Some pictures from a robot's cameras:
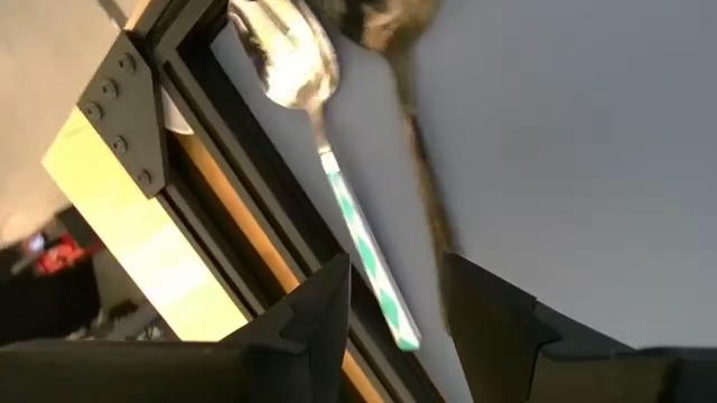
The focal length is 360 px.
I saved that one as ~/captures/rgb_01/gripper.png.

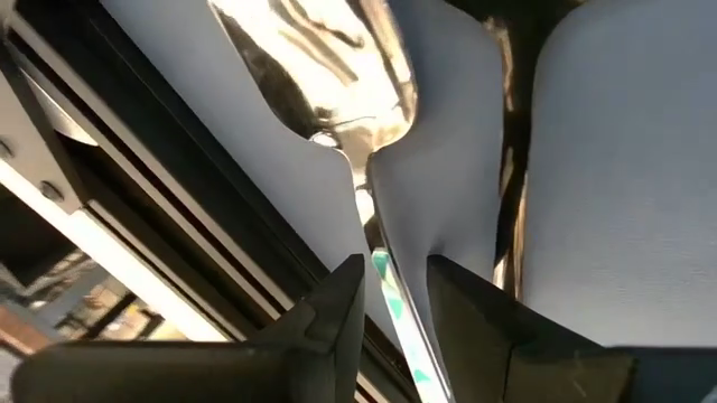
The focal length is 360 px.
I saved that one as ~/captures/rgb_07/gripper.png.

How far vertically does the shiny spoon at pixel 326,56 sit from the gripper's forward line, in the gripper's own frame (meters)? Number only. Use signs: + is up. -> 0.059
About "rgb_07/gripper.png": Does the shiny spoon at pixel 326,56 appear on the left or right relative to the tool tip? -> left
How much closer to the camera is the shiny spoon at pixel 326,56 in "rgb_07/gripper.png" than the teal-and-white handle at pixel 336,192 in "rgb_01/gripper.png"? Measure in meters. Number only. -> 0.087
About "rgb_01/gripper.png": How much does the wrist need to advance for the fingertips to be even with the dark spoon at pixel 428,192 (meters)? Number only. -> 0.046
